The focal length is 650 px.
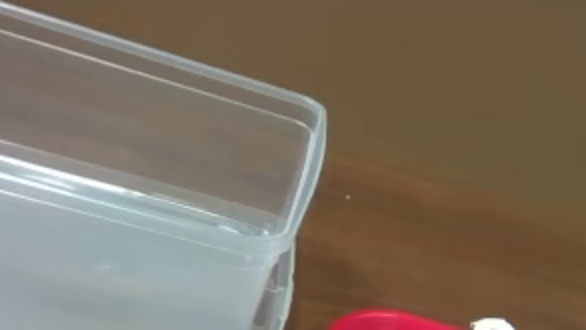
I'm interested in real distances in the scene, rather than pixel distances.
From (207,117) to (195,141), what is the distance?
0.021 metres

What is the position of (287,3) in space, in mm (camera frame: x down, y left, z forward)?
(-136, 2, 577)

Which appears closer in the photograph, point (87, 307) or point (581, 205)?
point (87, 307)

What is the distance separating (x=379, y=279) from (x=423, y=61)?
224 mm

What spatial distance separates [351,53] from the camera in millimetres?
586

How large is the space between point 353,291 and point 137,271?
0.626ft

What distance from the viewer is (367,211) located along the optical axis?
1.746ft

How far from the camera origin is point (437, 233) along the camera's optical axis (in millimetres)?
530

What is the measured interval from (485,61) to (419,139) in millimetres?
93

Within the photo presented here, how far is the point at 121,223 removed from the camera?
0.260 metres

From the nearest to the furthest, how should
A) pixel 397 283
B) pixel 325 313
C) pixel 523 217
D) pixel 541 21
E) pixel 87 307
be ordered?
pixel 87 307
pixel 325 313
pixel 397 283
pixel 541 21
pixel 523 217

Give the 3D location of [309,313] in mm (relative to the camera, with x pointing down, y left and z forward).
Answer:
(92, -10, 400)

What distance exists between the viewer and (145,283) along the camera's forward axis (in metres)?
0.278

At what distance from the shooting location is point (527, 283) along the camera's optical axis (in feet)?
1.612

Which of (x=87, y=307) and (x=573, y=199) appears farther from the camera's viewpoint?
(x=573, y=199)

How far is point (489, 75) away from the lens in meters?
0.577

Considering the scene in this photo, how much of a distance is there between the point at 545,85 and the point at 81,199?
0.448 metres

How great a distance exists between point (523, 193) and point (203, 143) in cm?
33.2

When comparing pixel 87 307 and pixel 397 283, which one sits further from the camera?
pixel 397 283

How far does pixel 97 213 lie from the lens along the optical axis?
258 millimetres

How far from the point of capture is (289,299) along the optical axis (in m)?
0.397

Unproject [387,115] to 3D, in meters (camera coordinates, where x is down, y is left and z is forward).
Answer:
(-0.046, -0.088, 0.604)

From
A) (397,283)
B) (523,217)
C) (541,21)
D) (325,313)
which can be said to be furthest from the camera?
(523,217)
